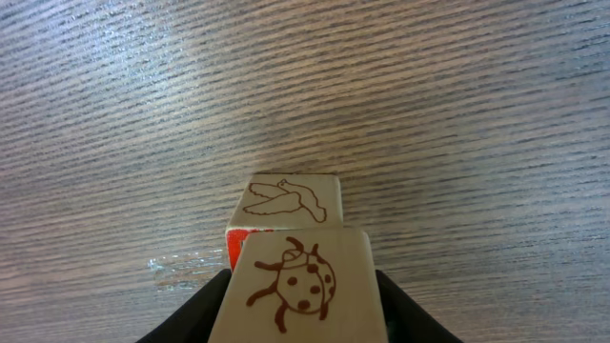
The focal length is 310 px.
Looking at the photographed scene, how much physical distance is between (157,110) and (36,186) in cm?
6.1

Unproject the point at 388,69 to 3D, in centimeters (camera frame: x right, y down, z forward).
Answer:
(2.4, -2.8, 8.7)

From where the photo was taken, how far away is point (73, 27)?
8.8cm

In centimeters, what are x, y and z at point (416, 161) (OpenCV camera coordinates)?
(3.6, -0.3, 9.8)

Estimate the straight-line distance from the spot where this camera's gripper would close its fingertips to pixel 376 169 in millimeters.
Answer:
43

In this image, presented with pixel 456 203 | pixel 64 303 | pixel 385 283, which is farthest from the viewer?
pixel 64 303

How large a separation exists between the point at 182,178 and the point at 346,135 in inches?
2.29

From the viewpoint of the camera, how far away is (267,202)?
90 mm

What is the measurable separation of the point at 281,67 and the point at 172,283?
0.331 feet

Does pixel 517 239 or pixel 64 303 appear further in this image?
pixel 64 303

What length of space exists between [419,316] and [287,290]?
0.092 ft

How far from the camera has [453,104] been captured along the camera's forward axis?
0.293ft

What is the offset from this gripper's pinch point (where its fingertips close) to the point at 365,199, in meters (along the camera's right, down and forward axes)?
(0.022, -0.025, 0.010)

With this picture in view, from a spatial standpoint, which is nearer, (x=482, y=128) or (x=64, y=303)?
(x=482, y=128)

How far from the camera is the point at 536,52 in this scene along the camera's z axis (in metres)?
0.082

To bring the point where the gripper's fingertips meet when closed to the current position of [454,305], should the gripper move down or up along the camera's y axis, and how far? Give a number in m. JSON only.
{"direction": "down", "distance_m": 0.019}

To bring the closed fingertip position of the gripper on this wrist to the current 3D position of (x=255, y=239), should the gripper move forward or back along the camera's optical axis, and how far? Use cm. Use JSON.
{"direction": "back", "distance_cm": 1.7}

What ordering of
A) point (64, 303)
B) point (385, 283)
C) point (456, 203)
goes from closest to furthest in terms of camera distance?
point (385, 283) → point (456, 203) → point (64, 303)

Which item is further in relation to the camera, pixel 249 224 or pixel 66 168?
pixel 66 168

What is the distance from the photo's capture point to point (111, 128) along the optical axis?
0.332ft

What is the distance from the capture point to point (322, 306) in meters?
0.061

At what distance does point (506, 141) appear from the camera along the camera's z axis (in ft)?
0.304

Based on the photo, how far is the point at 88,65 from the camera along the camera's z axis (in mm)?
93

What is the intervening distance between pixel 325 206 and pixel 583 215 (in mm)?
88

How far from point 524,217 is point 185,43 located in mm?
121

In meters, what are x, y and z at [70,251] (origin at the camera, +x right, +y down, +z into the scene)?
(-0.096, 0.033, 0.127)

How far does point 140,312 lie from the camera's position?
14.0 centimetres
